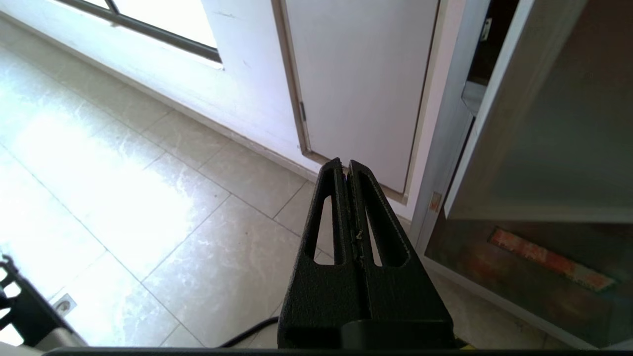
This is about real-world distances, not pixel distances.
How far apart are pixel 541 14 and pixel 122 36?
2337 millimetres

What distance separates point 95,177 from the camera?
1.893m

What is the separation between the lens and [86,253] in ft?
5.207

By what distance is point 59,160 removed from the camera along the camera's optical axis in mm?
2011

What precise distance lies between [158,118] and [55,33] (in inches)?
63.38

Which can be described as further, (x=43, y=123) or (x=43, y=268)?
(x=43, y=123)

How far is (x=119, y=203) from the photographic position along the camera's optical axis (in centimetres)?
175.7

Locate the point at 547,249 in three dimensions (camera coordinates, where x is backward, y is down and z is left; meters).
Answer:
(-0.810, 0.177, -0.574)

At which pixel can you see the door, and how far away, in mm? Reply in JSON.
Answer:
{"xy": [559, 123], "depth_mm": 293}

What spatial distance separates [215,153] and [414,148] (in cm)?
122.0

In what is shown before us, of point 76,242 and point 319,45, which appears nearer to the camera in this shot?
point 319,45

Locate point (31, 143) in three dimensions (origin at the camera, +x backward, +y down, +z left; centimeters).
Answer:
(-214.1, -24.0, 191.9)

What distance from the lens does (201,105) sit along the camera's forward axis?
1951mm

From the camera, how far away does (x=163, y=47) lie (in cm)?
172.9

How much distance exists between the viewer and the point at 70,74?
2623mm

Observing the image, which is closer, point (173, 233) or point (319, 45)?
point (319, 45)

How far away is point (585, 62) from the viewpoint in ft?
0.806

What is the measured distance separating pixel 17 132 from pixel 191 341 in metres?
2.081
